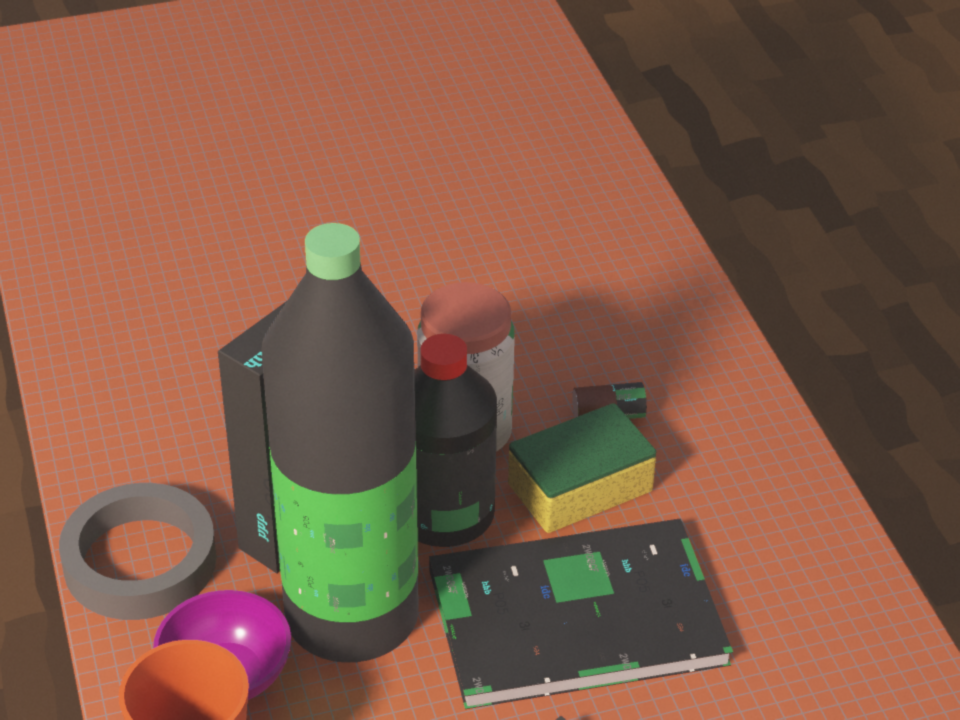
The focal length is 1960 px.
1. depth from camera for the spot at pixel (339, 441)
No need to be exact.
Approximately 1.1 m
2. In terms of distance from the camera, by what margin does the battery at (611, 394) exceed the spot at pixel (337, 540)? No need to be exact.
Approximately 0.2 m
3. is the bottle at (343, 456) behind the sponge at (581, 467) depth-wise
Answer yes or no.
No
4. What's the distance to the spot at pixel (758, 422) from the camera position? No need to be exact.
Approximately 1.4 m
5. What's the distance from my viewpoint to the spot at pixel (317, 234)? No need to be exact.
Approximately 1.1 m
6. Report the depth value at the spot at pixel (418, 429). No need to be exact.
Approximately 1.3 m
